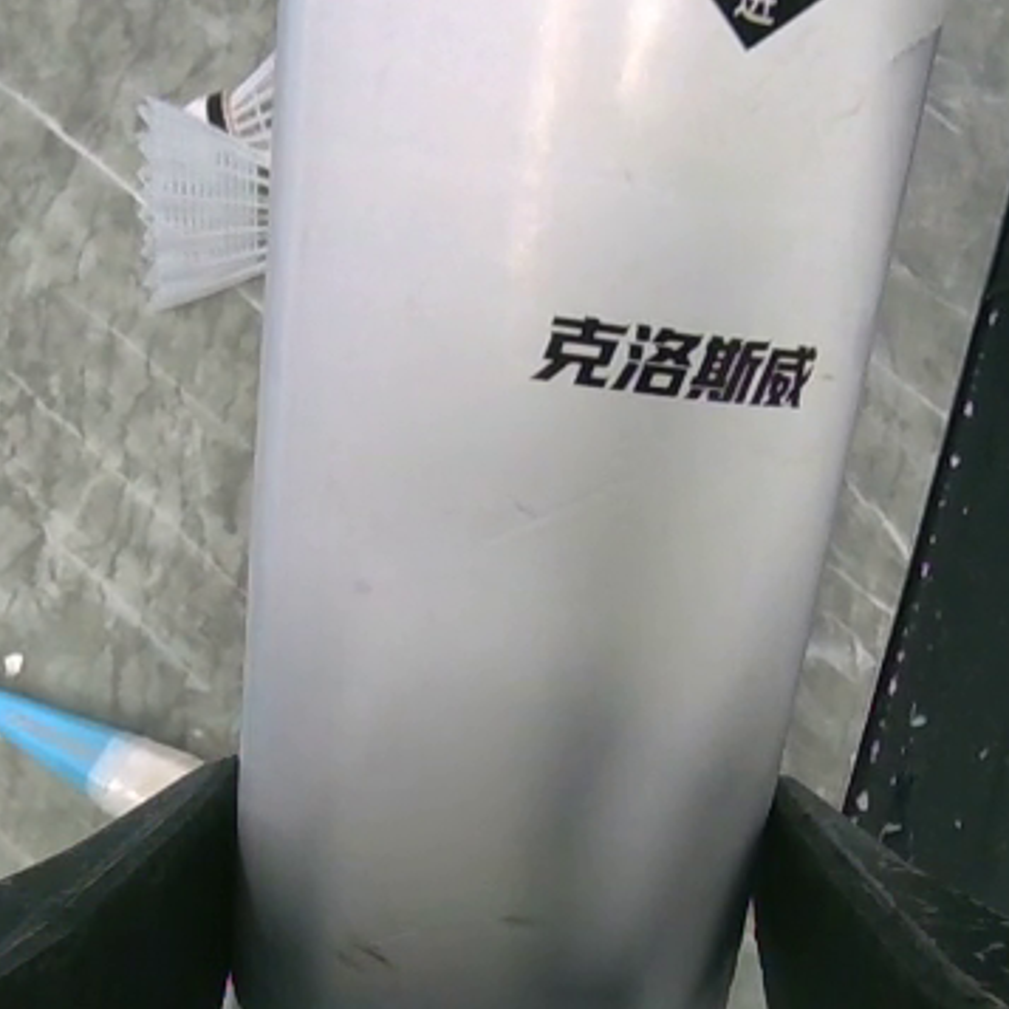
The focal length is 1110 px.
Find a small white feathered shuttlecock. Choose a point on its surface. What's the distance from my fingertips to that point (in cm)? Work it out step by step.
Where the fingertips would meet: pixel (506, 797), depth ≈ 14.9 cm
Small white feathered shuttlecock: pixel (204, 204), depth ≈ 36.0 cm
Forward = object depth - fingertip depth = 36.0 - 14.9 = 21.1 cm
Right of the fingertips ≈ -10.7 cm
Down from the fingertips ≈ -16.8 cm
Straight-line distance = √(forward² + right² + down²) = √(21.1² + (-10.7)² + (-16.8)²) = 29.0 cm
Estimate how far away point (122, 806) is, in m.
0.305
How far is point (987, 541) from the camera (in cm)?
36.2
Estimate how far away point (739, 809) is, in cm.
11.6
